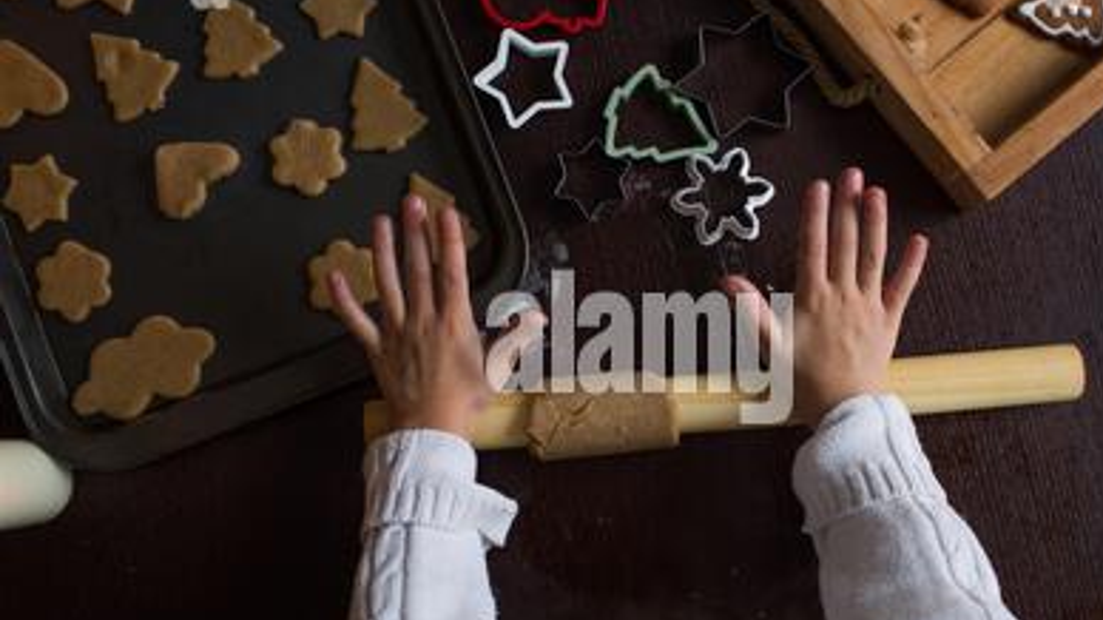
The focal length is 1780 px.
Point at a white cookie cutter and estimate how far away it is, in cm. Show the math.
Location: (533, 55)
Endpoints: (476, 86), (567, 69)
Apparent size = sqrt((567 - 476)^2 + (86 - 69)^2) = 93 px
Real size ≈ 5.3 cm
Depth = focal length * real size / apparent size = 1780 * 5.3 / 93 = 101.4 cm
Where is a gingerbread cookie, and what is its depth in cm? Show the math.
Location: (143, 368)
Endpoints: (72, 405), (211, 334)
Apparent size = sqrt((211 - 72)^2 + (405 - 334)^2) = 156 px
Real size ≈ 8.6 cm
Depth = focal length * real size / apparent size = 1780 * 8.6 / 156 = 98.1 cm
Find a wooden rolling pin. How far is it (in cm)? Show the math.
Location: (723, 410)
Endpoints: (370, 439), (1081, 371)
Apparent size = sqrt((1081 - 370)^2 + (439 - 371)^2) = 714 px
Real size ≈ 39.7 cm
Depth = focal length * real size / apparent size = 1780 * 39.7 / 714 = 99.0 cm
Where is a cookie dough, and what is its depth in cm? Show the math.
Location: (601, 425)
Endpoints: (530, 428), (678, 419)
Apparent size = sqrt((678 - 530)^2 + (428 - 419)^2) = 148 px
Real size ≈ 8.2 cm
Depth = focal length * real size / apparent size = 1780 * 8.2 / 148 = 98.6 cm
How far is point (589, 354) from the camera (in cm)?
100.6
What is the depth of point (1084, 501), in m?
1.040
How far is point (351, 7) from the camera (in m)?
1.002
